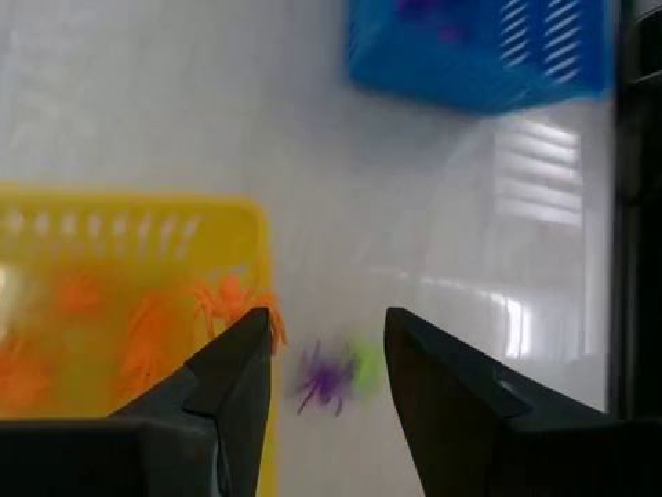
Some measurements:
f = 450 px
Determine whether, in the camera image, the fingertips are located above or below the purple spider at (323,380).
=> above
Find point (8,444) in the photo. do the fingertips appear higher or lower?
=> higher
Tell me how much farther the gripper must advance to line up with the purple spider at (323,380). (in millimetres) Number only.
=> 61
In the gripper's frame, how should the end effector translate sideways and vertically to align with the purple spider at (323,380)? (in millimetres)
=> right: 5 and down: 59
